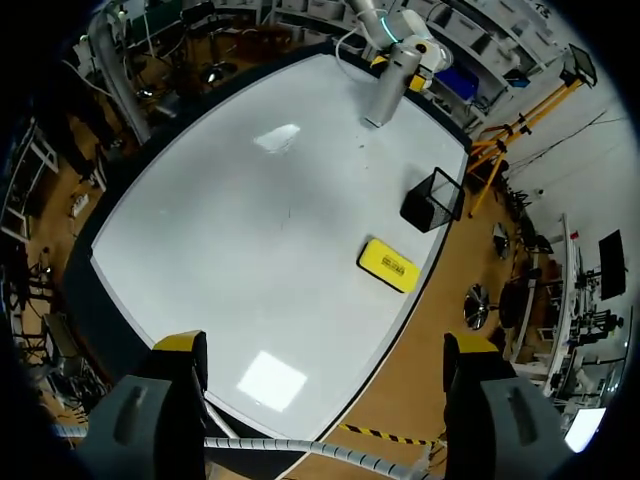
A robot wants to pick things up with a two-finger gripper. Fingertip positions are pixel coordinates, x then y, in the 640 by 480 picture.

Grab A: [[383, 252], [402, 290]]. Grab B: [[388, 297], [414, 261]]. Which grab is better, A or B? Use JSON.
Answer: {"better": "B", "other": "too_narrow"}

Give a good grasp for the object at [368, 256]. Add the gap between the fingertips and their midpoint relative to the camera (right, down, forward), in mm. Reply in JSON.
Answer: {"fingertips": [[378, 289], [391, 246]], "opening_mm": 82, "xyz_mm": [104, 39, 354]}

